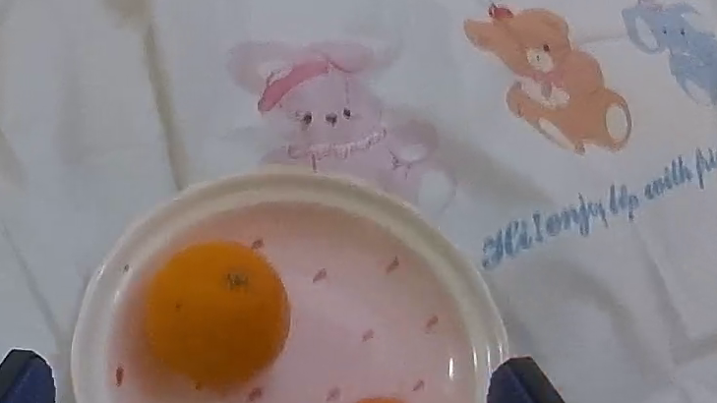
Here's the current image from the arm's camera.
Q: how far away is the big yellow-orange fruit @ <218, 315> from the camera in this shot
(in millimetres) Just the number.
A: 245
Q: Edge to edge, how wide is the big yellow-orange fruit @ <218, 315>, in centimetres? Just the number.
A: 6.2
